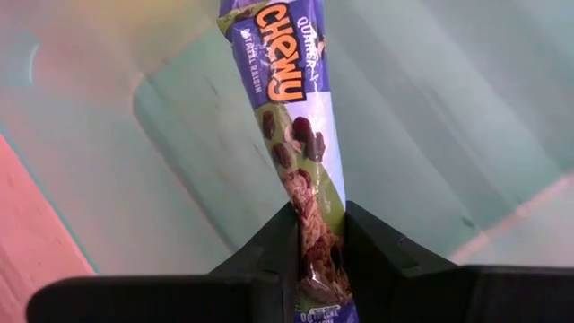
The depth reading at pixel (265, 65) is 8 centimetres.
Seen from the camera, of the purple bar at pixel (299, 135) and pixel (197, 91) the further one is pixel (197, 91).
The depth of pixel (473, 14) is 14 centimetres.
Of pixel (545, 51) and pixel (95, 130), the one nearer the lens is pixel (545, 51).
